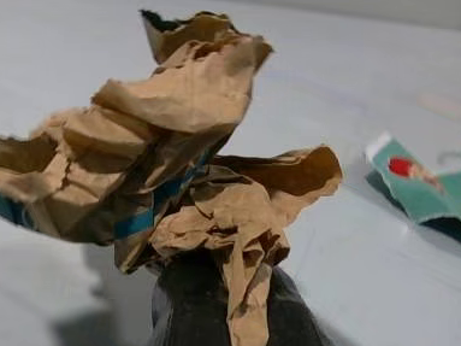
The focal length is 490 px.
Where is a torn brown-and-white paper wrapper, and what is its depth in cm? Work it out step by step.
Pixel: (122, 171)
Edges: (100, 244), (239, 32)
Size in the image = √((239 − 100)² + (244 − 32)²) = 254 px
Physical size ≈ 5.3 cm
Depth = focal length × physical size / size in the image = 490 × 5.3 / 254 = 10.2 cm
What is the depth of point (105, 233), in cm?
10.4
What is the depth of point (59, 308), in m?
0.148
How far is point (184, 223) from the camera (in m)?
0.101
